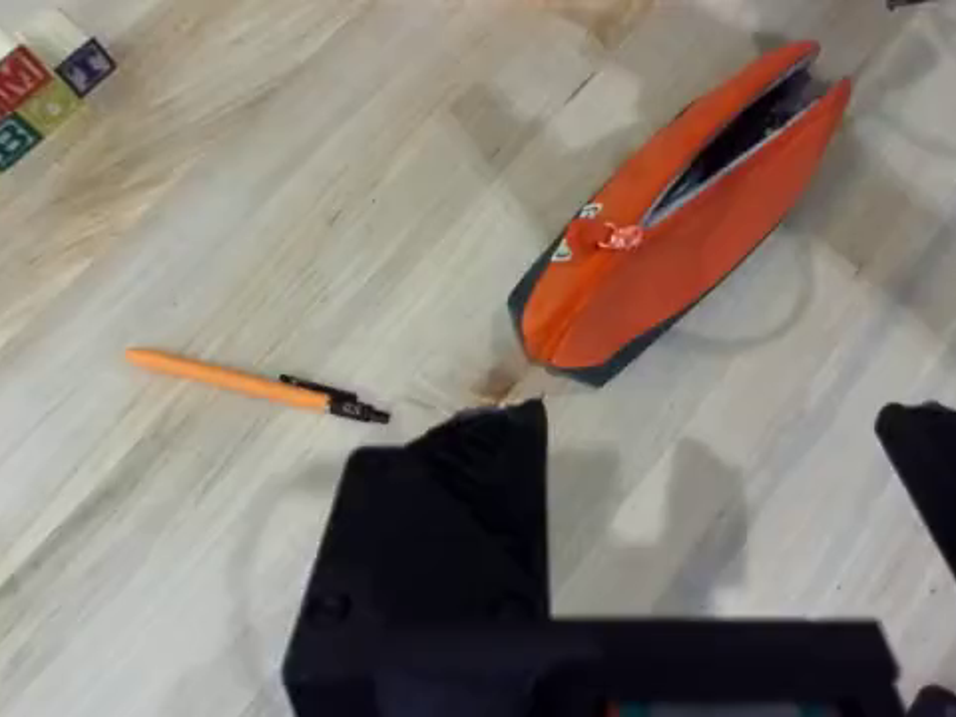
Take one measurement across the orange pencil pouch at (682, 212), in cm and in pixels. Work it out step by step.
Real size ≈ 8.3 cm
Edge pixels: (632, 156), (732, 269)
Size in the image = √((732 − 632)² + (269 − 156)²) = 151 px
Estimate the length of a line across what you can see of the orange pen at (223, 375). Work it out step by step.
Real size ≈ 14.4 cm
Edge pixels: (127, 354), (389, 412)
Size in the image = √((389 − 127)² + (412 − 354)²) = 268 px
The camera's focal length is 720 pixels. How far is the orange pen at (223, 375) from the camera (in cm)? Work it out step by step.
Depth = focal length × real size / size in the image = 720 × 14.4 / 268 = 38.7 cm
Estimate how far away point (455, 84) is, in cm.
45.3
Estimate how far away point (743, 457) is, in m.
0.425
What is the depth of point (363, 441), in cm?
40.3
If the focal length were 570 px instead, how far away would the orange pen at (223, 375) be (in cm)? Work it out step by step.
Depth = focal length × real size / size in the image = 570 × 14.4 / 268 = 30.6 cm
